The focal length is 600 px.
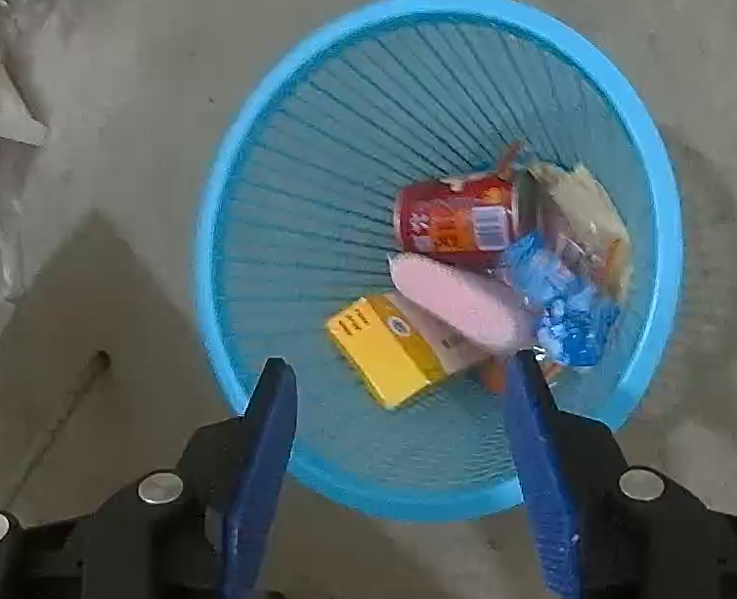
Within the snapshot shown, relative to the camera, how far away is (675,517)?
0.07 m

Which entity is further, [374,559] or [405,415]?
[374,559]

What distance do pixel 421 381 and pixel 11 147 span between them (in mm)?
856

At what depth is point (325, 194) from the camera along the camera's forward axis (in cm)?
36.1

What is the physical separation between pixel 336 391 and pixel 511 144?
191 mm

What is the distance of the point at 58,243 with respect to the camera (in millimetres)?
773

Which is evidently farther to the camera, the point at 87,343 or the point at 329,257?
the point at 87,343

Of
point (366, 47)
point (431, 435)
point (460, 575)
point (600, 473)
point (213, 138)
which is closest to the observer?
point (600, 473)

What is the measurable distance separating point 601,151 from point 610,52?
165mm

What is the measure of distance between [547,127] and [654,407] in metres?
0.22

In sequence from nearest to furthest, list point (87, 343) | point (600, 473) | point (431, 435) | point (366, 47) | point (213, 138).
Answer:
point (600, 473) < point (366, 47) < point (431, 435) < point (213, 138) < point (87, 343)

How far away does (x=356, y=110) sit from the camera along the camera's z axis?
328 millimetres

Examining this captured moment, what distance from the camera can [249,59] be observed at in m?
0.59

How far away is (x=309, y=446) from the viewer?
30.4cm

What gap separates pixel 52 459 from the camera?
0.78 m

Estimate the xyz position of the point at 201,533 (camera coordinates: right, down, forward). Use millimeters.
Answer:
(-22, 32, 75)

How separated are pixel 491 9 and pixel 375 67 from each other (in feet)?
0.27

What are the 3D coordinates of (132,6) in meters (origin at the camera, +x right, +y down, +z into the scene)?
(-0.333, -0.393, 0.716)

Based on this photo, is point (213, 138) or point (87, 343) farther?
point (87, 343)

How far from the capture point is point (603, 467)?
0.08 metres

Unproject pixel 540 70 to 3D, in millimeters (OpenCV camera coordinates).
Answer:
(82, -107, 264)

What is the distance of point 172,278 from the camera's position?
64.1 centimetres

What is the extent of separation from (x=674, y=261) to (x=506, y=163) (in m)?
0.21
